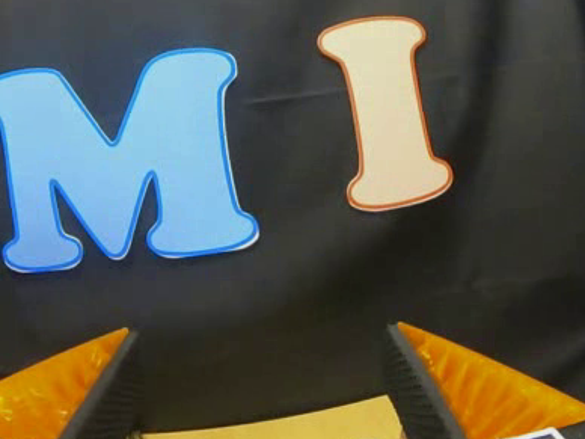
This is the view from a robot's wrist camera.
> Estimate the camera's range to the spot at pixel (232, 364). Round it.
The camera is 26 inches from the spot at pixel (232, 364).
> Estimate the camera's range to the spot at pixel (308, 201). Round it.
The camera is 26 inches from the spot at pixel (308, 201).
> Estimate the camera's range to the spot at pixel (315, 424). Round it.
The camera is 27 inches from the spot at pixel (315, 424).
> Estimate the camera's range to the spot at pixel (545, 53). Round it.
The camera is 27 inches from the spot at pixel (545, 53).
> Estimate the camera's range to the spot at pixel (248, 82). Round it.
The camera is 24 inches from the spot at pixel (248, 82).
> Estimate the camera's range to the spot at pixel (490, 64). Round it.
The camera is 27 inches from the spot at pixel (490, 64).
